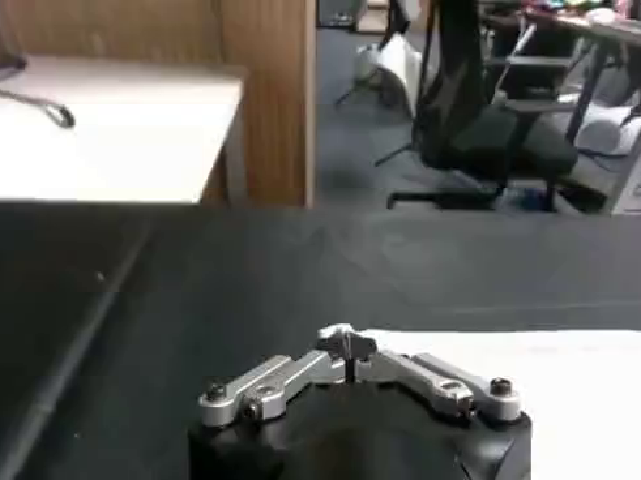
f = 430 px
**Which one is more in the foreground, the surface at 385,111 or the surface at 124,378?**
surface at 124,378

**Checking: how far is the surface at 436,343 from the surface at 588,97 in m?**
2.555

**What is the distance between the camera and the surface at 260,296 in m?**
0.336

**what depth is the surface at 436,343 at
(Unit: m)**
0.302

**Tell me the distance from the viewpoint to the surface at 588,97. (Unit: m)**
2.290

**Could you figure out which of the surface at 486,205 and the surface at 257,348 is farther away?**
surface at 486,205

